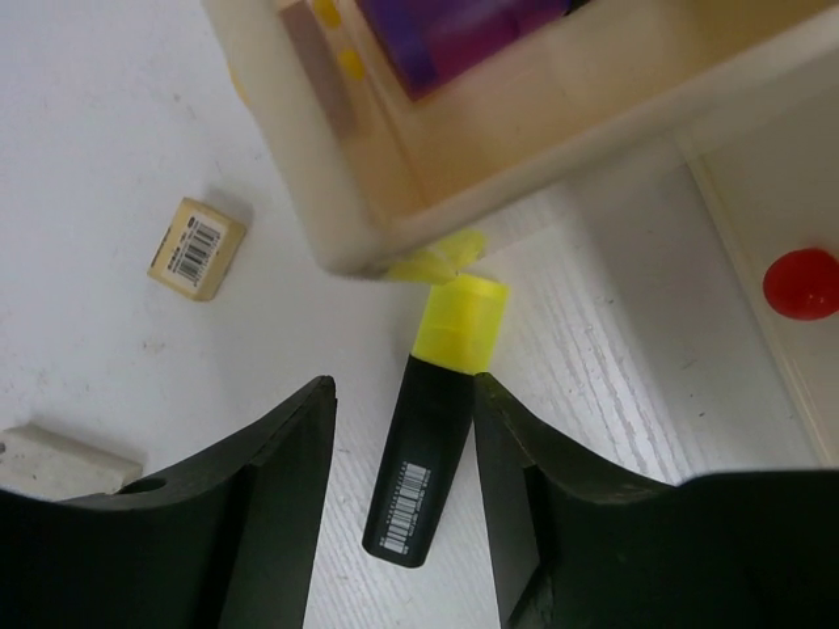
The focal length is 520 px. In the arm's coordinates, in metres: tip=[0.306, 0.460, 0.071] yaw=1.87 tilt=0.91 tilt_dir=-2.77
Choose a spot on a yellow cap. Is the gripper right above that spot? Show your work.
Yellow cap: at (460, 324)
Going straight down, the gripper lands at: (414, 377)
Offset right in the picture ≈ 0.016 m
Offset up in the picture ≈ 0.018 m
Picture right, in the arm's axes = (cos(yaw), sin(yaw)) = (cos(1.87), sin(1.87)) = (-0.295, 0.956)
Picture up, in the arm's axes = (-sin(yaw), cos(yaw)) = (-0.956, -0.295)
Move = offset right * picture right + offset up * picture up = 0.016 * (-0.295, 0.956) + 0.018 * (-0.956, -0.295) = (-0.022, 0.010) m
Goal = tip + move = (0.306, 0.460) + (-0.022, 0.010) = (0.284, 0.470) m
Length of the move = sqrt((-0.022)^2 + 0.010^2) = 0.024 m
Lined up (within 0.02 m)? 0.024 >= 0.02, so no
